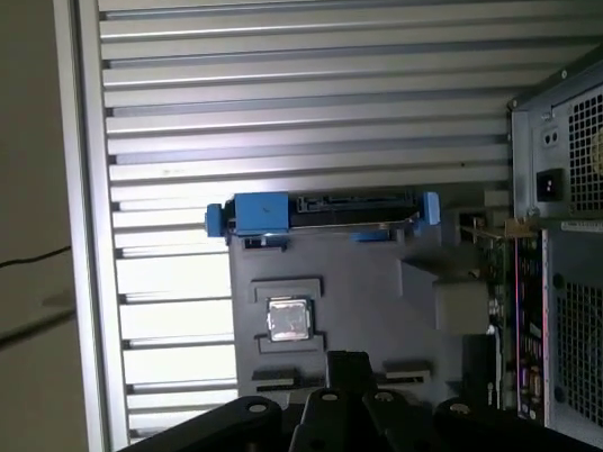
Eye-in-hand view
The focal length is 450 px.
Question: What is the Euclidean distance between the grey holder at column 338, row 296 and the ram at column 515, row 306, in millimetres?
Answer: 150 millimetres

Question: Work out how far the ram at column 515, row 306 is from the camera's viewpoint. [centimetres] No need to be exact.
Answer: 36 centimetres

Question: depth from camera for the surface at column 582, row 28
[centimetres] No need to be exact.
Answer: 37 centimetres

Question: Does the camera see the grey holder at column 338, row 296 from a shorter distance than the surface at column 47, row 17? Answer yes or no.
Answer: yes

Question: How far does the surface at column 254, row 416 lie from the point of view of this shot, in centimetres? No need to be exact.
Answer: 10 centimetres

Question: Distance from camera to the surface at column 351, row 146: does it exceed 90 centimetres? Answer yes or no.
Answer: no

